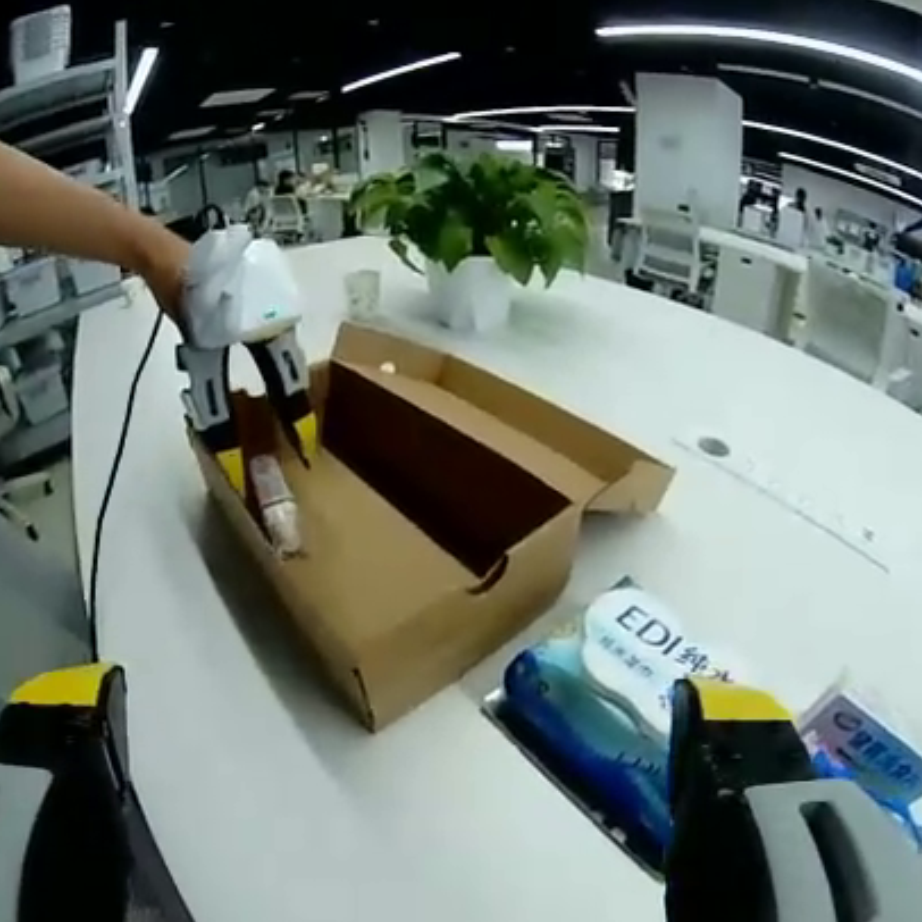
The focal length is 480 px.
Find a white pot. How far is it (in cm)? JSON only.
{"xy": [473, 294], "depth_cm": 72.7}
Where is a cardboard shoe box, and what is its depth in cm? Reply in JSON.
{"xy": [448, 487], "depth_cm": 35.7}
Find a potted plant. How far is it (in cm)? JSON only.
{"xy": [493, 223], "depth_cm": 63.7}
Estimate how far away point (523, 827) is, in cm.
18.4
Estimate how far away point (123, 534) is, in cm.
38.7
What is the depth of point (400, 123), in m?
5.499
